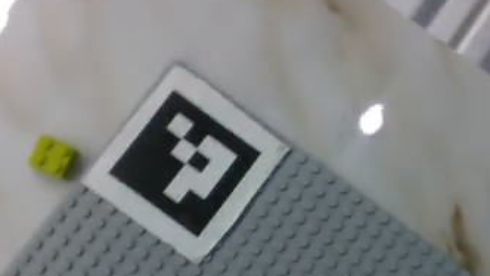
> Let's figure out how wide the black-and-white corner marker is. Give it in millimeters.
66 mm
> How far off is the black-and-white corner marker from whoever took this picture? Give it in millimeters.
306 mm
